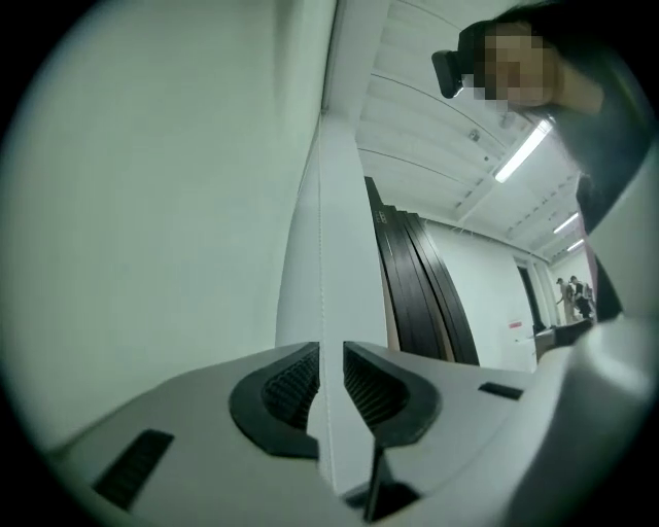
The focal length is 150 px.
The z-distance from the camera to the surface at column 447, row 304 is 20.6in.
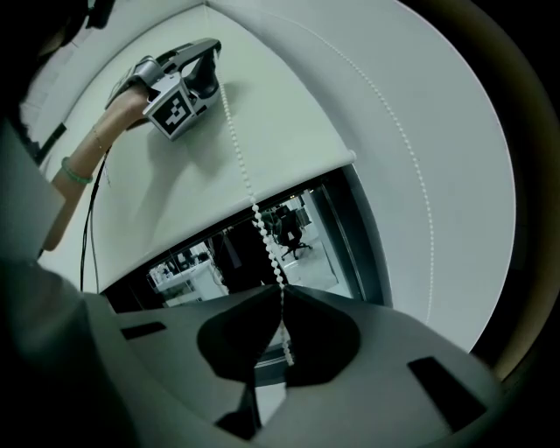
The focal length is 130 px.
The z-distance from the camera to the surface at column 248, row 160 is 9.4in.
